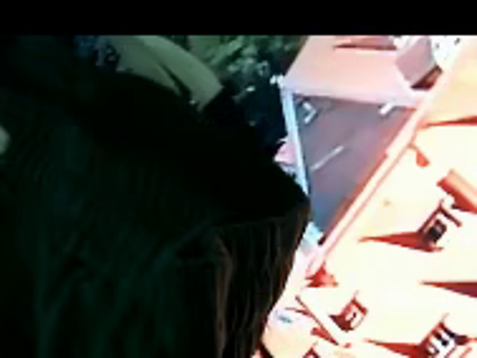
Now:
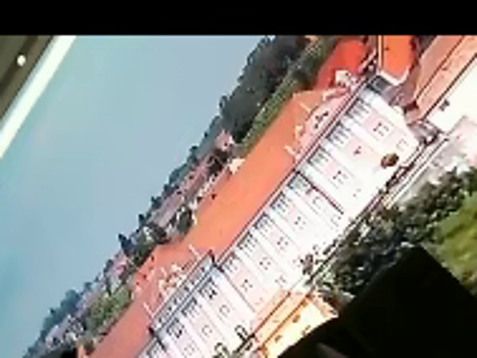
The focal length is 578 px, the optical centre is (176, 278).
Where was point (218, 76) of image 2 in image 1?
out of view
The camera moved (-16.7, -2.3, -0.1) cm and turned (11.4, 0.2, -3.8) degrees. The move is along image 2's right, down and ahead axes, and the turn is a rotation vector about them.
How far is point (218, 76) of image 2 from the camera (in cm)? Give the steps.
Match in image 1: out of view, so can't triangulate
Depth by eye ≈ 46.0 cm
